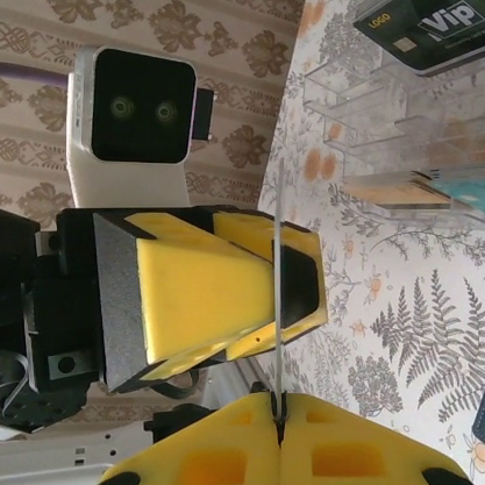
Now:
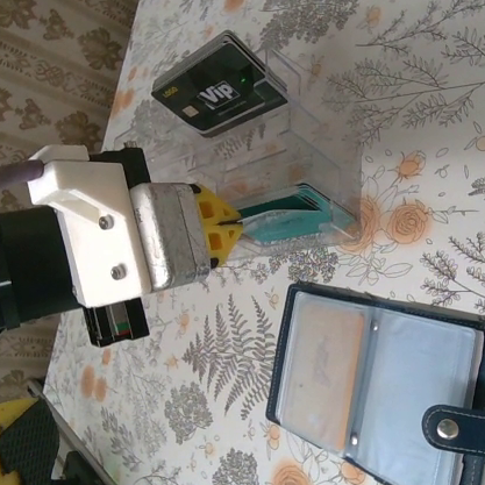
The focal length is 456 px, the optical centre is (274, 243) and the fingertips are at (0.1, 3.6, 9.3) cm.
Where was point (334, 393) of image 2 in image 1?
out of view
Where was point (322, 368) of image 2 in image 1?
out of view
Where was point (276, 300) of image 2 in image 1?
out of view
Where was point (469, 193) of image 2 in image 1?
out of view
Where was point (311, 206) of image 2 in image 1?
out of view
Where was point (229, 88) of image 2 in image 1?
[470, 11]
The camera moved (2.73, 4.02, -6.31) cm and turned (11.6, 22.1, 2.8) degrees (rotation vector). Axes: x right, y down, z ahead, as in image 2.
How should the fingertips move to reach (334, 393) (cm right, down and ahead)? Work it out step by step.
Match in image 1: out of view, so can't triangulate
Estimated depth ≈ 29.4 cm
Right of the camera = (x − centre x) × depth / focal length = (334 − 274) × 29.4 / 456 = 3.9 cm
Down from the camera = (y − centre y) × depth / focal length = (393 − 243) × 29.4 / 456 = 9.7 cm
Offset = (right, down, depth) − fingertips = (3.9, 9.7, 29.4) − (0.1, 3.6, 9.3) = (3.8, 6.1, 20.1) cm
Is that point where the fingertips would close? no
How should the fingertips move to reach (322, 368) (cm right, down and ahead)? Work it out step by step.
Match in image 1: out of view, so can't triangulate
Estimated depth ≈ 30.6 cm
Right of the camera = (x − centre x) × depth / focal length = (322 − 274) × 30.6 / 456 = 3.2 cm
Down from the camera = (y − centre y) × depth / focal length = (368 − 243) × 30.6 / 456 = 8.4 cm
Offset = (right, down, depth) − fingertips = (3.2, 8.4, 30.6) − (0.1, 3.6, 9.3) = (3.1, 4.8, 21.3) cm
Is that point where the fingertips would close? no
